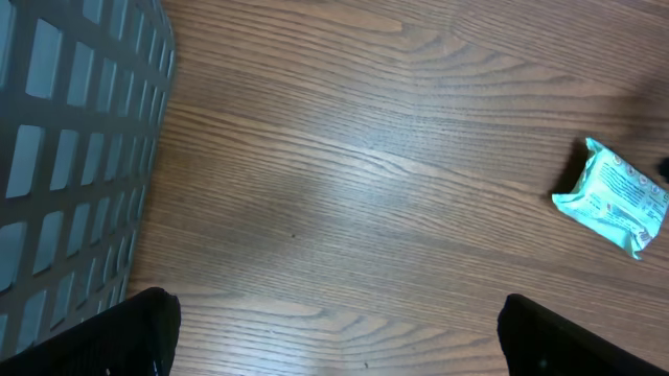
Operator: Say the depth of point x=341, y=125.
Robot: ~32.0cm
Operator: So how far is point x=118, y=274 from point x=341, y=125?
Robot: ~22.3cm
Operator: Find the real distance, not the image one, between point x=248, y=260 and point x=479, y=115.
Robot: ~26.5cm
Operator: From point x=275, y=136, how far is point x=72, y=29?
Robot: ~19.1cm
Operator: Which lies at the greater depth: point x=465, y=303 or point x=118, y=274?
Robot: point x=465, y=303
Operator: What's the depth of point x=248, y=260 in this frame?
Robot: ~32.2cm
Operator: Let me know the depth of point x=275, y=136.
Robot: ~31.4cm
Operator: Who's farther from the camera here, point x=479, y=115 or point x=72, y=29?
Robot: point x=479, y=115
